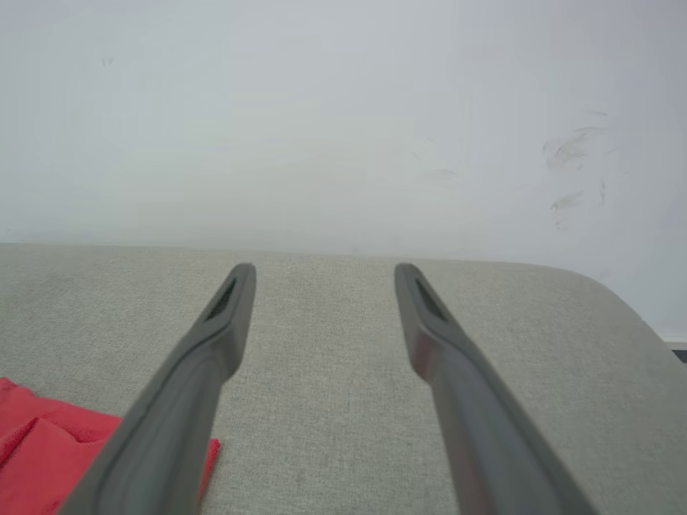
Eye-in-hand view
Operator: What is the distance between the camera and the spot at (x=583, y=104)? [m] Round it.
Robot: 0.53 metres
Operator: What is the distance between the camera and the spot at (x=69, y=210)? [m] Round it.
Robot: 0.66 metres
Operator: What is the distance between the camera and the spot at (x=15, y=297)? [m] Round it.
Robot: 0.38 metres
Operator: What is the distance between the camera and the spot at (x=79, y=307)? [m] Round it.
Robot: 0.37 metres
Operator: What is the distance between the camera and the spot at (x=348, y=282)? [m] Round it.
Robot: 0.43 metres
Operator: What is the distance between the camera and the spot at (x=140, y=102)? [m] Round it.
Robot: 0.55 metres
